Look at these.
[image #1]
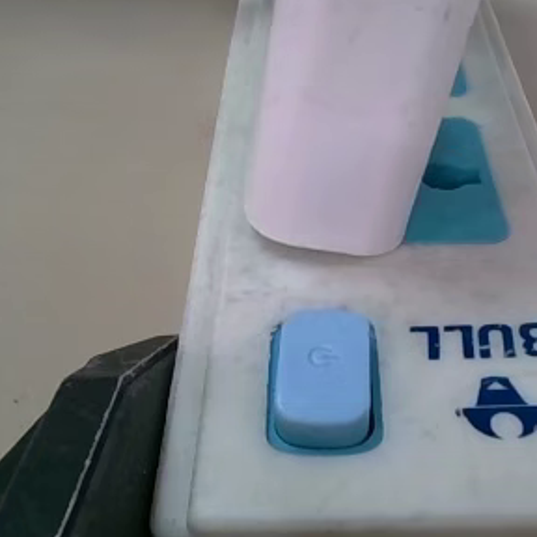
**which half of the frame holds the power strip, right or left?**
right

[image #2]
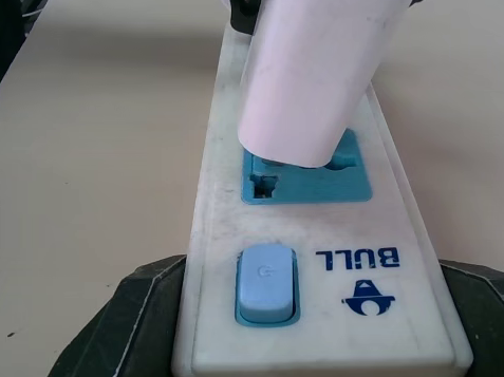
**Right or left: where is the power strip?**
right

